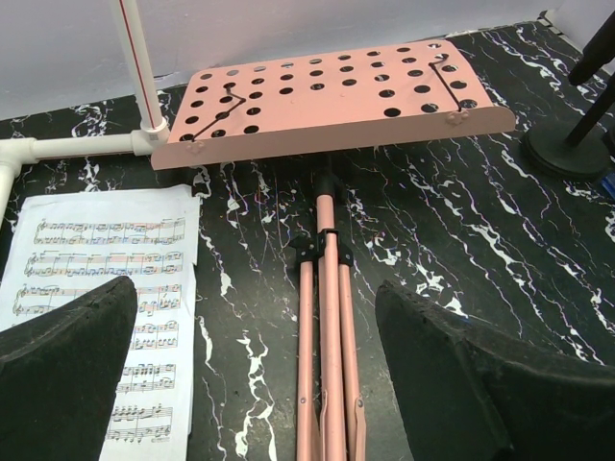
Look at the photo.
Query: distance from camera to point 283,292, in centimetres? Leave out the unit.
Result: 45.1
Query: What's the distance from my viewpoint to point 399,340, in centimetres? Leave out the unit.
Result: 12.7
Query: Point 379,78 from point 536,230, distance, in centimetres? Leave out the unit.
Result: 27.6
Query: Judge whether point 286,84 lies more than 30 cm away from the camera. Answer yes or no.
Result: Yes.
